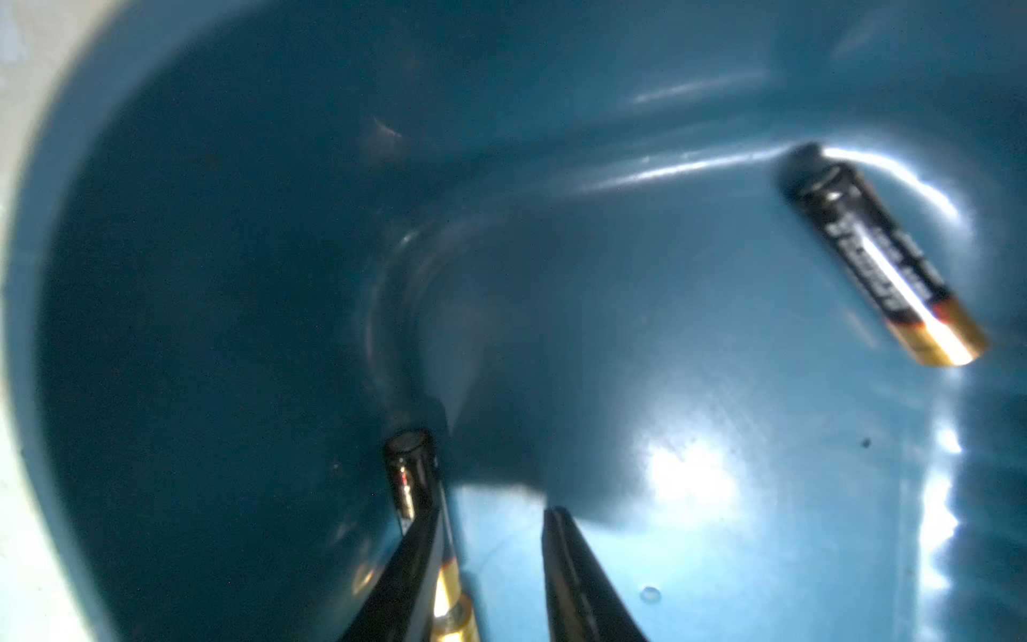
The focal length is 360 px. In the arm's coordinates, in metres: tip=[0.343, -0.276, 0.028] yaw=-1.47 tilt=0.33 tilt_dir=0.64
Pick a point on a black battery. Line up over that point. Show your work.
Black battery: at (410, 473)
Spot straight below the gripper: (505, 506)
Offset right in the picture ≈ -0.021 m
Offset up in the picture ≈ 0.016 m
Picture right, in the arm's axes = (cos(yaw), sin(yaw)) = (cos(-1.47), sin(-1.47)) = (0.101, -0.995)
Picture up, in the arm's axes = (-sin(yaw), cos(yaw)) = (0.995, 0.101)
Move = offset right × picture right + offset up × picture up = -0.021 × (0.101, -0.995) + 0.016 × (0.995, 0.101) = (0.014, 0.023) m
Target = tip + move = (0.343, -0.276) + (0.014, 0.023) = (0.357, -0.253) m
Length of the move = √(0.014² + 0.023²) = 0.027 m
Lined up before the move (within 0.02 m)? 0.027 ≥ 0.02, so no
